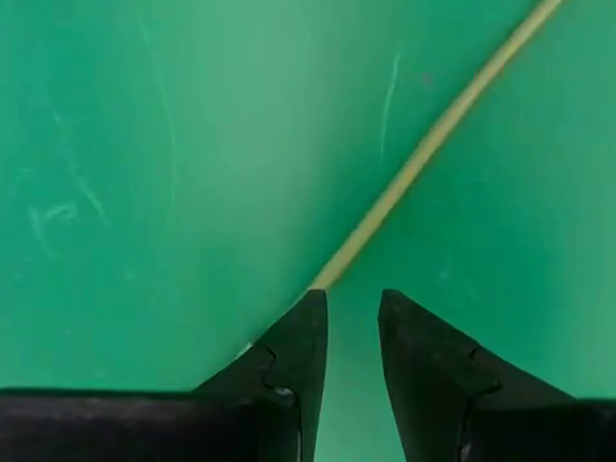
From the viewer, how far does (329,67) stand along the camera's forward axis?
0.421 feet

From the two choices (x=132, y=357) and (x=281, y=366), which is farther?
(x=132, y=357)

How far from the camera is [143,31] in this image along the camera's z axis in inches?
5.16

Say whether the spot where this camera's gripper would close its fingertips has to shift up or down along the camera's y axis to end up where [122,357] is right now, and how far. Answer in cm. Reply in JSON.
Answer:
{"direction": "down", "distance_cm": 2.4}

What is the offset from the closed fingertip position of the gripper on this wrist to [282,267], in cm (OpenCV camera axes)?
(-1.7, -0.8, 2.7)

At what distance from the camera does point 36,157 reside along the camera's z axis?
0.138 m

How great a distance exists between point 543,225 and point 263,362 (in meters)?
0.105

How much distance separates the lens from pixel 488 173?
0.421 ft

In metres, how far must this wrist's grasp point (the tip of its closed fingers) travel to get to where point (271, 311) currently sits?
0.036

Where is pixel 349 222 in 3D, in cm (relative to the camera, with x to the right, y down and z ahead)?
(1.3, -0.3, 13.3)

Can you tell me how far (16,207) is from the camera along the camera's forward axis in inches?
5.53

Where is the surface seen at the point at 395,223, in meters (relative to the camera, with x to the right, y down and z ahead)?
(0.028, -0.002, 0.132)

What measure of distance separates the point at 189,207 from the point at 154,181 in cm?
1.4

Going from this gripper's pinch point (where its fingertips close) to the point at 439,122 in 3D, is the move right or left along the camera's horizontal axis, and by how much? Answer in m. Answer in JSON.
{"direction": "right", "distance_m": 0.031}

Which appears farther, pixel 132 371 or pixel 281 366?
pixel 132 371

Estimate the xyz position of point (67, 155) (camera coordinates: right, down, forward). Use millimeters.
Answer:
(-80, -25, 137)

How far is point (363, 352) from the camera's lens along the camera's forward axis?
13.8cm

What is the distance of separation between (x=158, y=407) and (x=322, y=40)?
0.120 m

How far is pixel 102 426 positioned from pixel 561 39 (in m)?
0.147

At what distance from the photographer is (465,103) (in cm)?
12.6

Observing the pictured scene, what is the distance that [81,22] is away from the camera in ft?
0.432

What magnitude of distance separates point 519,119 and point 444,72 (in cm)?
2.7

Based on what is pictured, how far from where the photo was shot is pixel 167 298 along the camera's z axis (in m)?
0.141

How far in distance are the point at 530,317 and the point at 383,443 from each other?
65 mm
